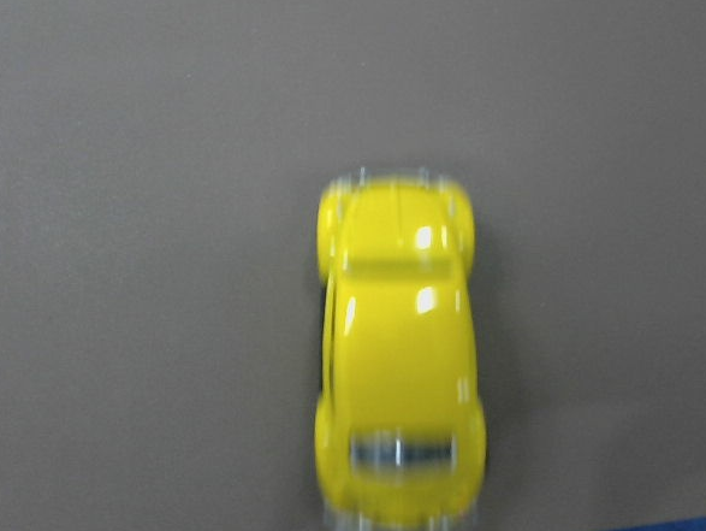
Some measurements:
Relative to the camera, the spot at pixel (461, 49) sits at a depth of 212 mm.
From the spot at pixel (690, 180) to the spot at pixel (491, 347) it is 95 mm.
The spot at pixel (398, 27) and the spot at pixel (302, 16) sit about 38 mm from each other.
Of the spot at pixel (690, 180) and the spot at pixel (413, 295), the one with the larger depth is the spot at pixel (690, 180).
